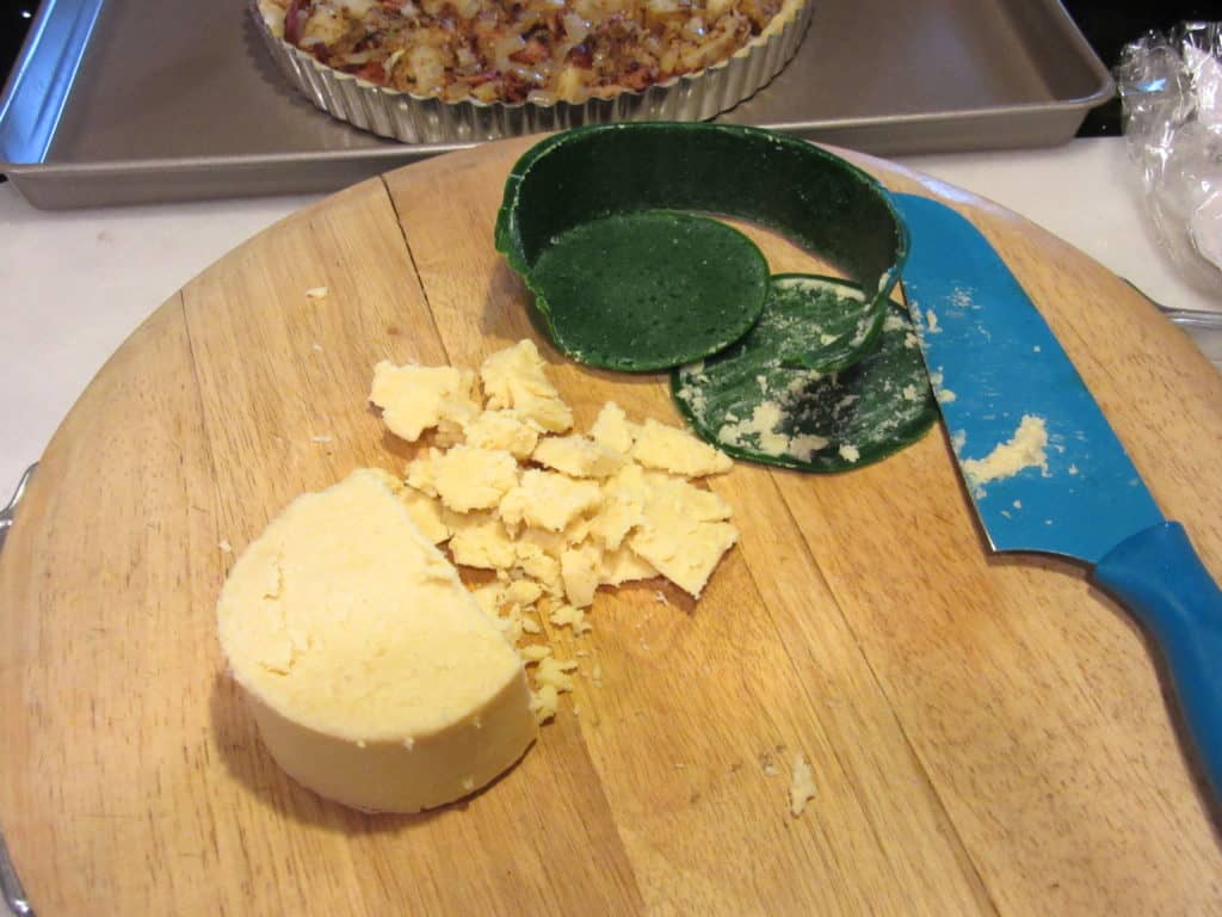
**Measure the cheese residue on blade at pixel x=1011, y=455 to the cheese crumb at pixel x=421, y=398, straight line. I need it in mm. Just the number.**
136

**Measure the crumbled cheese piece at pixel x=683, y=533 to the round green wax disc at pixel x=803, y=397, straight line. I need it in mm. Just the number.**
53

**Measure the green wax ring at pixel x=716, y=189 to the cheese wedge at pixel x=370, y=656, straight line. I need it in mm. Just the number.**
165

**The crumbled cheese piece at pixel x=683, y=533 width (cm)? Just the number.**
2.3

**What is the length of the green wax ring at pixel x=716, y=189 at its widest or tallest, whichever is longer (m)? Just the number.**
0.104

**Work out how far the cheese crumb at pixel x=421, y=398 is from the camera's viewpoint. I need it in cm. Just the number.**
29.6

